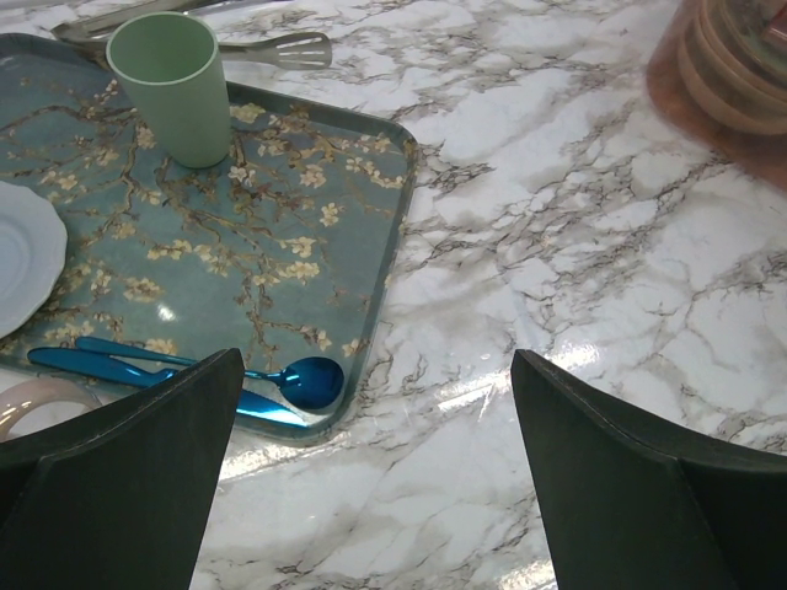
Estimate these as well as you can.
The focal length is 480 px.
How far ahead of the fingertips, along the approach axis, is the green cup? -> approx. 0.314 metres
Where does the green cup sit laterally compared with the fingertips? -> 0.181 metres to the left
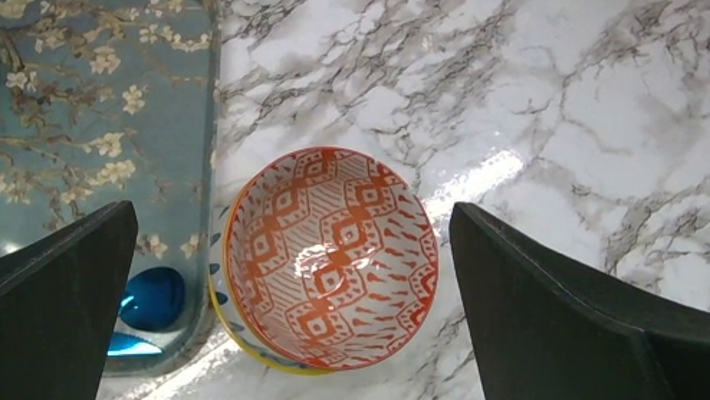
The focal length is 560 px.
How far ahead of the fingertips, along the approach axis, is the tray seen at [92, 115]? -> approx. 0.207 metres
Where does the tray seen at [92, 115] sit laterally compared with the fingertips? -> 0.161 metres to the left
